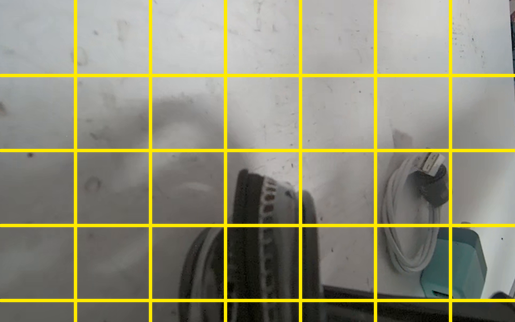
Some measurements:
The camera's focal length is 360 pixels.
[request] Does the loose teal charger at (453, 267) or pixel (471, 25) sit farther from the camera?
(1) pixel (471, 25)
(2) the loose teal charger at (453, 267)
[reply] 1
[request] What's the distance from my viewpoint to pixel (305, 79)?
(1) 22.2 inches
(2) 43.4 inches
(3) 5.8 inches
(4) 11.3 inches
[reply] 3
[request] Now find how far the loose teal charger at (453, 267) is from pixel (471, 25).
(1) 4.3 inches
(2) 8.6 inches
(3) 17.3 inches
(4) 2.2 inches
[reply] 2
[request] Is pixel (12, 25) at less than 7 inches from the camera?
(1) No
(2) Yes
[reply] 2
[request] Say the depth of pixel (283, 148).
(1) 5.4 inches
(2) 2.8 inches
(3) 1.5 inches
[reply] 1
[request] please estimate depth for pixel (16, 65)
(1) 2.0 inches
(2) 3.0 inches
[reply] 2
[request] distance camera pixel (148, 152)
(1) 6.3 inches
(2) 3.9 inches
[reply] 2
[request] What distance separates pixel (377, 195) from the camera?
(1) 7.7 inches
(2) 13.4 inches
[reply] 1
